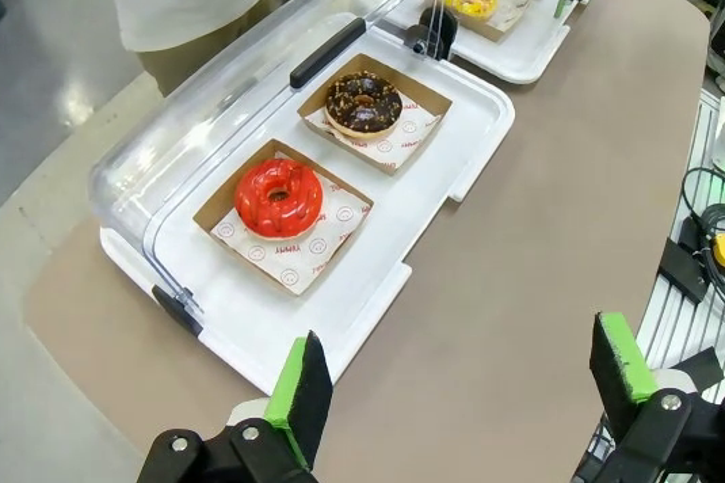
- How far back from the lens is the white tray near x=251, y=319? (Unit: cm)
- roughly 45.2 cm
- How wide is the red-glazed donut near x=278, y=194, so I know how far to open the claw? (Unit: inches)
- roughly 3.5 in
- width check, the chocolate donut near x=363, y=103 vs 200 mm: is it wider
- no
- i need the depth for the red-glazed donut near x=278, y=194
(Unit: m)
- roughly 0.497 m
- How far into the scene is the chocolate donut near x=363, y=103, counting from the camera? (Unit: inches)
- roughly 22.7 in
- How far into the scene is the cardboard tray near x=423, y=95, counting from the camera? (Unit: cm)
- roughly 60.9 cm
